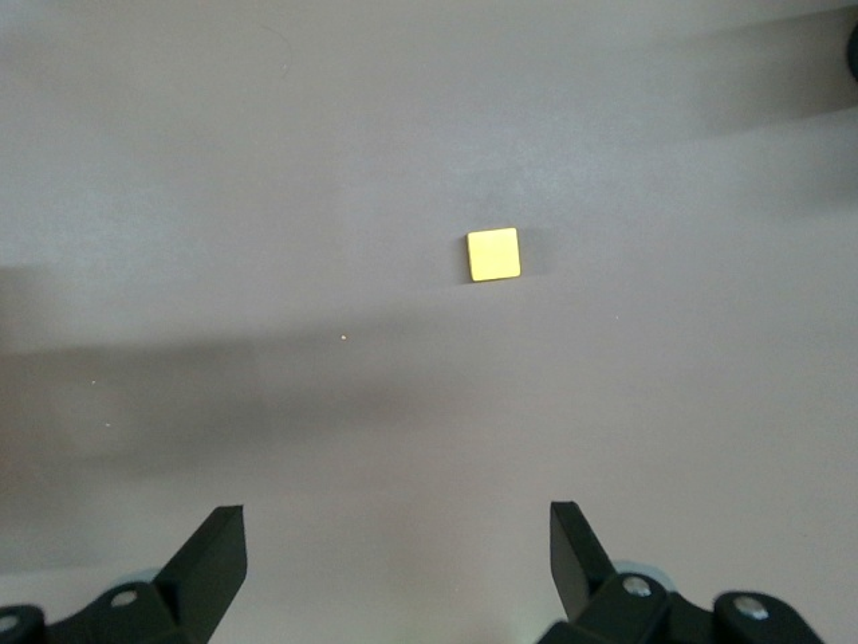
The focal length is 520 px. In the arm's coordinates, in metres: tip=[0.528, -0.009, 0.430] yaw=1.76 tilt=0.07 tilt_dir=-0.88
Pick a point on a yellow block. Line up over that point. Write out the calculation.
Yellow block: pixel (492, 248)
Going straight down, the gripper lands at: (443, 318)
Gap right in the picture: about 0.052 m
Gap up in the picture: about 0.079 m
Picture right, in the arm's axes = (cos(yaw), sin(yaw)) = (cos(1.76), sin(1.76)) = (-0.188, 0.982)
Picture up, in the arm's axes = (-sin(yaw), cos(yaw)) = (-0.982, -0.188)
Move = gap right * picture right + gap up * picture up = 0.052 * (-0.188, 0.982) + 0.079 * (-0.982, -0.188) = (-0.087, 0.036) m
New position = tip + move = (0.528, -0.009) + (-0.087, 0.036) = (0.441, 0.027) m
Length of the move = sqrt((-0.087)^2 + 0.036^2) = 0.094 m
Lined up before moving (within 0.02 m)? 0.094 >= 0.02, so no
